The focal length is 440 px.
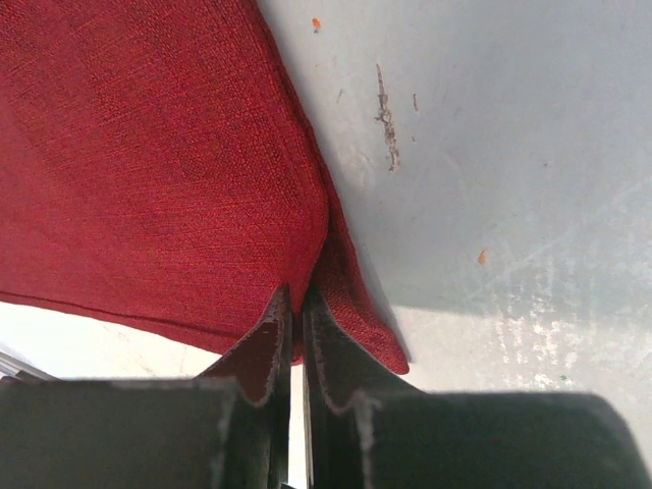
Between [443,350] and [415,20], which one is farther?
[443,350]

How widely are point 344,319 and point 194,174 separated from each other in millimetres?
68

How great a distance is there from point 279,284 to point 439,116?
0.277 feet

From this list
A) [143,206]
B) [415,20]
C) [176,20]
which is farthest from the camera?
[143,206]

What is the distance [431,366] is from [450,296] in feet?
0.116

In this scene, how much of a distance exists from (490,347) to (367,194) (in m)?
0.058

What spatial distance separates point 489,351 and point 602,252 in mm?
47

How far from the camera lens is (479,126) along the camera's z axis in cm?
8.9

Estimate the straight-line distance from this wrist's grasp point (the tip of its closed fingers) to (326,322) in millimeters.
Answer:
42

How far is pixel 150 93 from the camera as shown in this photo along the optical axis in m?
0.125

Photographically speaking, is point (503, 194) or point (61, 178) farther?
point (61, 178)

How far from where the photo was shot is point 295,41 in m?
0.095

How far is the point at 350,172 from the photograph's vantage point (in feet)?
0.364

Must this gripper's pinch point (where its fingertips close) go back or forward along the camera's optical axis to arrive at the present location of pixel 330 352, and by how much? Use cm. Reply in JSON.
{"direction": "back", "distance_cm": 5.9}

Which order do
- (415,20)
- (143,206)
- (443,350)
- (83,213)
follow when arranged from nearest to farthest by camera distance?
(415,20)
(443,350)
(143,206)
(83,213)

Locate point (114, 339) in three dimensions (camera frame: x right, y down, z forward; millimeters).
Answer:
(-146, 66, 295)

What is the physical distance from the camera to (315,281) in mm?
144

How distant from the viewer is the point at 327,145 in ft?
0.356

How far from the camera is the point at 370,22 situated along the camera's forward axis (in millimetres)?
85

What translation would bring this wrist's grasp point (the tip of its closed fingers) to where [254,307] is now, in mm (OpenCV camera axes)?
(-19, 8, 23)

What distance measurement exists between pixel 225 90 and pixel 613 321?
0.356 feet

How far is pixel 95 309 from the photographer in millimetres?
269

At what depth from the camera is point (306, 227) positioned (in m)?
0.128

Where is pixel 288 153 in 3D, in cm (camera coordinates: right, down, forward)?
(-1.0, -2.4, 11.4)

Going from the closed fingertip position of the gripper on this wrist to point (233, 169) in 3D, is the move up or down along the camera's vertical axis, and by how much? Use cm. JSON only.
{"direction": "up", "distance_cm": 3.9}

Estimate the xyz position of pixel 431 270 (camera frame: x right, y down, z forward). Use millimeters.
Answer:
(28, 7, 119)

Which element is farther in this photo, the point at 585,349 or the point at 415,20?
the point at 585,349
